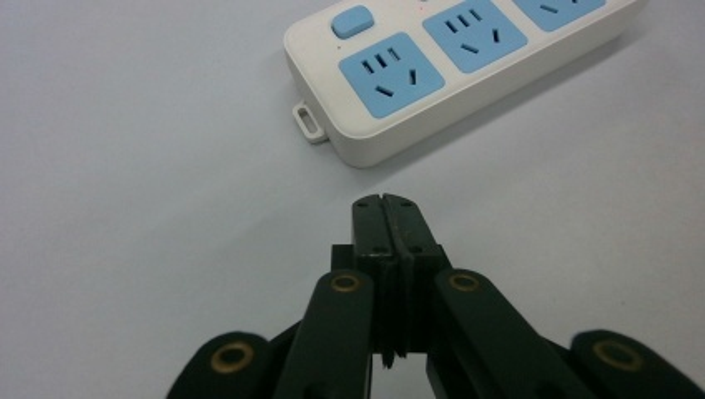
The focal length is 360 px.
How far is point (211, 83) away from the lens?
0.193 metres

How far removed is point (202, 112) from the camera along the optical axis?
0.613 feet

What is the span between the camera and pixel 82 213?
0.559 feet

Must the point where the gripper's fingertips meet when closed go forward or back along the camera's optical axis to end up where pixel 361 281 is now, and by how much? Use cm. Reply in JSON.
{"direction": "back", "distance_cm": 4.0}

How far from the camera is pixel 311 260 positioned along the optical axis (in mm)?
157

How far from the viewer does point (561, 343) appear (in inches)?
5.53

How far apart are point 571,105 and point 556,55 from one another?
0.028 meters

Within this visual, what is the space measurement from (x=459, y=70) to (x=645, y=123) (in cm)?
10.1

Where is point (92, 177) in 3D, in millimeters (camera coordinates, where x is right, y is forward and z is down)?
(-129, 177, -11)

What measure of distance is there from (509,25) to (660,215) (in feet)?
0.348

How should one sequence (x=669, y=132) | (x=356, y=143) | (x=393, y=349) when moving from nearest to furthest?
1. (x=393, y=349)
2. (x=356, y=143)
3. (x=669, y=132)

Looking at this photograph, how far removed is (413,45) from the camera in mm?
156

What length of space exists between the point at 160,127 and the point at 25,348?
112 millimetres

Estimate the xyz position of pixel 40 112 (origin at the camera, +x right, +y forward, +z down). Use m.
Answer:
(-0.168, 0.193, -0.047)

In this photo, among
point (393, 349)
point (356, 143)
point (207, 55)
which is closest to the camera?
point (393, 349)

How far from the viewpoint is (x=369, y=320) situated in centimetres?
6.2

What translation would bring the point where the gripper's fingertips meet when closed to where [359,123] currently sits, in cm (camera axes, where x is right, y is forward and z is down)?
(-0.7, 3.2, -3.8)

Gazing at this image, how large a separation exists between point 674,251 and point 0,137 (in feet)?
1.072

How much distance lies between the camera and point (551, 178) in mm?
165

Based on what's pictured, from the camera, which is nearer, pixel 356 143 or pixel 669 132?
pixel 356 143

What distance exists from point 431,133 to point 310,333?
12.9cm

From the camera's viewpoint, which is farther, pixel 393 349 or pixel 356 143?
pixel 356 143

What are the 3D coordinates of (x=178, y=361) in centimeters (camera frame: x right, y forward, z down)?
(-7.0, 14.5, 6.5)

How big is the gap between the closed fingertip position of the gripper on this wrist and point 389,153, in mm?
58

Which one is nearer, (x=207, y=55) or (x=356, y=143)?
(x=356, y=143)

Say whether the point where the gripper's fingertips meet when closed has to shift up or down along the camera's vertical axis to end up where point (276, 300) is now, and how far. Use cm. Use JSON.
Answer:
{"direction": "down", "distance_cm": 3.5}

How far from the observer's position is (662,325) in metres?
0.141
